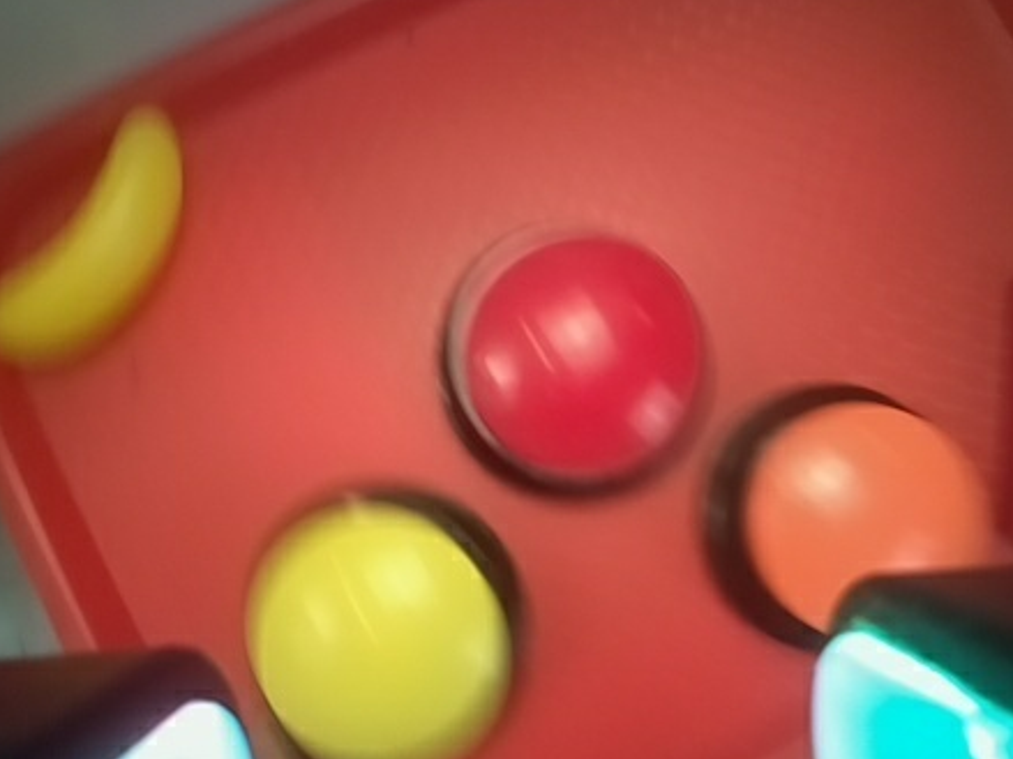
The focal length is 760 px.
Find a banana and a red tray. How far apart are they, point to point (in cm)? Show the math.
Banana: pixel (81, 284), depth ≈ 25.5 cm
Red tray: pixel (808, 77), depth ≈ 29.1 cm
Offset across the image ≈ 27.6 cm
Depth offset = 29.1 - 25.5 = 3.6 cm
Distance = √(offset across the image² + depth offset²) = √(27.6² + 3.6²) = 27.8 cm
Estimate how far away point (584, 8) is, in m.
0.287
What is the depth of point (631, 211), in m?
0.283
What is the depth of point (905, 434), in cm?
24.7
